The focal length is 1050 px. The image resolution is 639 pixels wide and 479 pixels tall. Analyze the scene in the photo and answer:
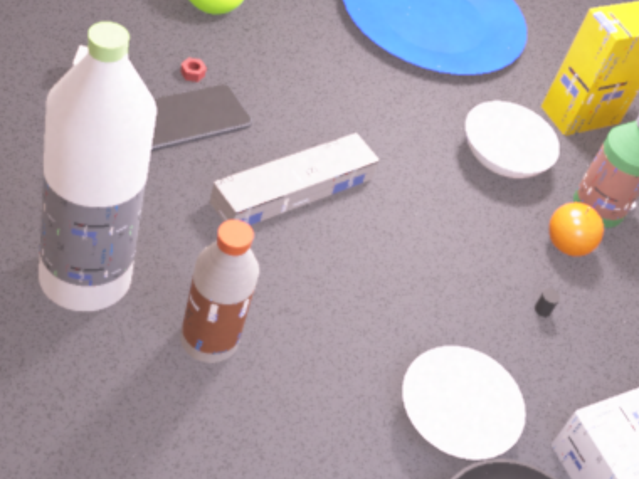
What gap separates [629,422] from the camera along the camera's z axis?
999 millimetres

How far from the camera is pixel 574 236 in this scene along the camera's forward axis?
1.175 m

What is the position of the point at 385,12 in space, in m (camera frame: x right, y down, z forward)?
(0.091, -0.314, 1.430)

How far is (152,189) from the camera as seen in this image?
1.144 m

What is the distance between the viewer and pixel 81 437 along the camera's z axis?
3.109 feet

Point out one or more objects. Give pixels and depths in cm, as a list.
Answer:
- phone (197,116): 121.7 cm
- box (606,66): 126.1 cm

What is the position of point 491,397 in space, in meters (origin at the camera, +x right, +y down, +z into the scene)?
(0.173, 0.159, 1.056)

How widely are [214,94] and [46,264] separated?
34.0 cm

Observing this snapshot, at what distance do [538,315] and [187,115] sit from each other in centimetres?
46.0

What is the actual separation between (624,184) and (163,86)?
555mm

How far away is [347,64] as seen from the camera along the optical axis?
53.04 inches

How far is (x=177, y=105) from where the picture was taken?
122.2 centimetres

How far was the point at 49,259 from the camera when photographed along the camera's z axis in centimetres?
98.8

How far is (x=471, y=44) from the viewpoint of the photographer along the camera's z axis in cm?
142.7
